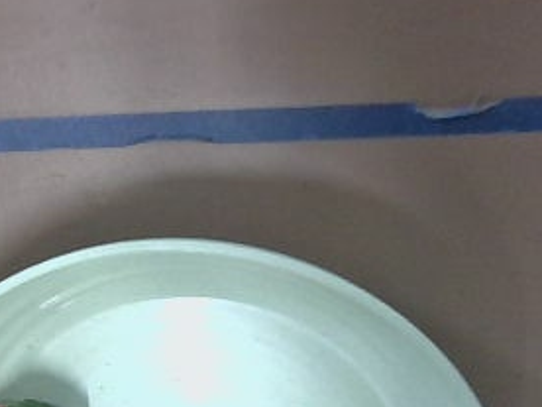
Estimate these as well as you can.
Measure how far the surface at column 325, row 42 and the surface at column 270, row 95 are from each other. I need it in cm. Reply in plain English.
The surface at column 325, row 42 and the surface at column 270, row 95 sit about 2.1 centimeters from each other.

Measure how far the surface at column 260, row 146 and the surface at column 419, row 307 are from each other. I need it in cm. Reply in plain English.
The surface at column 260, row 146 and the surface at column 419, row 307 sit about 6.9 centimeters from each other.

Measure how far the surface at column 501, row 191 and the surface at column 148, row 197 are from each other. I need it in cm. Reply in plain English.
The surface at column 501, row 191 and the surface at column 148, row 197 sit about 10.1 centimeters from each other.

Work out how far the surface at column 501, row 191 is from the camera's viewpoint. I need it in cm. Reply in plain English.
The surface at column 501, row 191 appears at a camera distance of 26.1 centimeters.

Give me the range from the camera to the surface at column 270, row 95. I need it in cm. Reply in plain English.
Judging by eye, the surface at column 270, row 95 is 25.5 centimeters from the camera.

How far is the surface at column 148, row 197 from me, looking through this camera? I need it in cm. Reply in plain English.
Seen from the camera, the surface at column 148, row 197 lies at a depth of 26.9 centimeters.

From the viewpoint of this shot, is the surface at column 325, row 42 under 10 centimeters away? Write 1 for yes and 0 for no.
0

